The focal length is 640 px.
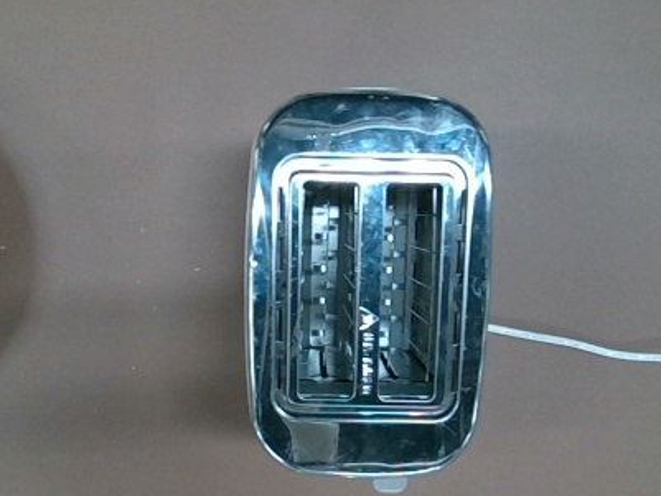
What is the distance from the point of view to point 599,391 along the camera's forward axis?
1.938 feet

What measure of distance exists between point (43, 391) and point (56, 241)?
0.14m

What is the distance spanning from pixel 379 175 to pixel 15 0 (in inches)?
15.07

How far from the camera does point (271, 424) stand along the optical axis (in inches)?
15.95

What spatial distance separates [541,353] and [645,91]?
9.76 inches

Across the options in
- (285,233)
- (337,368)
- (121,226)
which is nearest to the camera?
(285,233)

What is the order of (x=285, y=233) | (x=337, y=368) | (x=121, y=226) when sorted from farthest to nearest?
(x=121, y=226) > (x=337, y=368) > (x=285, y=233)

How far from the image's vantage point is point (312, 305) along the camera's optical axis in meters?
0.48

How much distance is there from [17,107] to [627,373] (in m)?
0.60

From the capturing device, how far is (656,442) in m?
0.59

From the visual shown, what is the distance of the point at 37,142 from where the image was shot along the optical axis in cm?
56.4

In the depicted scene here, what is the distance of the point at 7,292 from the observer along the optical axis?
0.57 meters

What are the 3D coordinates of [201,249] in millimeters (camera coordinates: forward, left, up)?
(572, 116, -2)

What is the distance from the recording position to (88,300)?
0.57m

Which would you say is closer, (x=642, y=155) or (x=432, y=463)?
(x=432, y=463)

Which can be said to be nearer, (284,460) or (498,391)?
(284,460)

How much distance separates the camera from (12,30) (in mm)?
559

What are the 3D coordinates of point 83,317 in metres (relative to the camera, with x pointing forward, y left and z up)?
(0.572, 0.226, -0.064)

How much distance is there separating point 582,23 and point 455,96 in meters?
0.12

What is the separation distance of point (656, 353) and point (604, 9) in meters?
0.31

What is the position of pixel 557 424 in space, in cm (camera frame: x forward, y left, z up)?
(59.1, -21.2, -16.5)

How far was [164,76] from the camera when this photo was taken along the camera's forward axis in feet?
1.85

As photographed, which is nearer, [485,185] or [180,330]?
[485,185]
